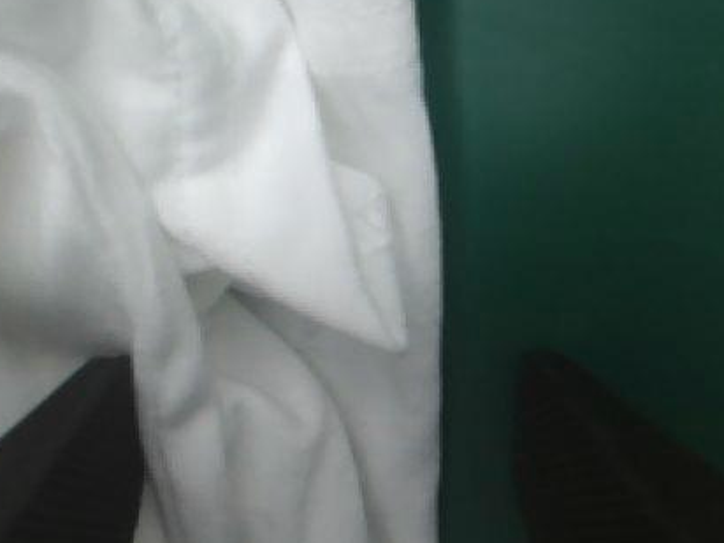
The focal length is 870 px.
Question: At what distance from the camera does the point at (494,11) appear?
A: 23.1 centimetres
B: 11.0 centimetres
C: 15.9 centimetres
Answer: B: 11.0 centimetres

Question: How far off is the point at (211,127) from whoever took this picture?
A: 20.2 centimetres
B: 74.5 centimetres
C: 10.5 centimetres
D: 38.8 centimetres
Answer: C: 10.5 centimetres

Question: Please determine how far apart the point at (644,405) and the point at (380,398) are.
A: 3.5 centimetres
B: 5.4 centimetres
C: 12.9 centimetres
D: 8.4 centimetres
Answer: A: 3.5 centimetres

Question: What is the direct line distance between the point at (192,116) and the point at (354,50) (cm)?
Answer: 2.2 centimetres

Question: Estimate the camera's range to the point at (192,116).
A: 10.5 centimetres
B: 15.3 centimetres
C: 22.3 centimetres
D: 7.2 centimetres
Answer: A: 10.5 centimetres

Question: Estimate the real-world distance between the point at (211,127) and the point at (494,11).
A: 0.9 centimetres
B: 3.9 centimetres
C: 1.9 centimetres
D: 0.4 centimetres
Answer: B: 3.9 centimetres

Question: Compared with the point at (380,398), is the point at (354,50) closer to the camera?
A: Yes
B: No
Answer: A: Yes

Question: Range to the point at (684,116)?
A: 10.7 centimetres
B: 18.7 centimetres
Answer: A: 10.7 centimetres

